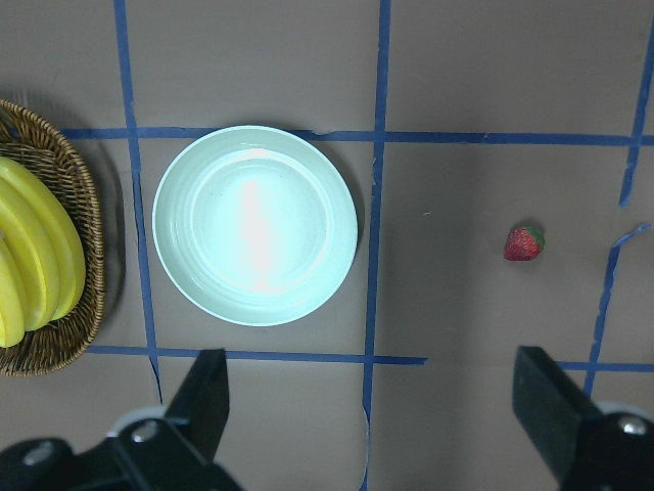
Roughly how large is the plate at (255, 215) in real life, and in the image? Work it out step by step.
True size ~ 19.6 cm
Opposite edges: (152, 226), (356, 226)
Apparent size = 356 - 152 = 204 px
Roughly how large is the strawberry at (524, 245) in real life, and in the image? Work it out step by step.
True size ~ 3.1 cm
Opposite edges: (524, 227), (524, 260)
Apparent size = 260 - 227 = 33 px
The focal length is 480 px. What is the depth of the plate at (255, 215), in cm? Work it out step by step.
Depth = focal length * true size / apparent size = 480 * 19.6 / 204 = 46.1 cm
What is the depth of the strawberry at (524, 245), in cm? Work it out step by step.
Depth = focal length * true size / apparent size = 480 * 3.1 / 33 = 45.1 cm
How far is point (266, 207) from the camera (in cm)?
46.8
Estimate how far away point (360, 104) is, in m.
0.444
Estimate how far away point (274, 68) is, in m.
0.438
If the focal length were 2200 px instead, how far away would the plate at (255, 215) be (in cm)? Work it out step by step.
Depth = focal length * true size / apparent size = 2200 * 19.6 / 204 = 211.4 cm
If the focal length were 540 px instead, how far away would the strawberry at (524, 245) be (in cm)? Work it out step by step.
Depth = focal length * true size / apparent size = 540 * 3.1 / 33 = 50.7 cm
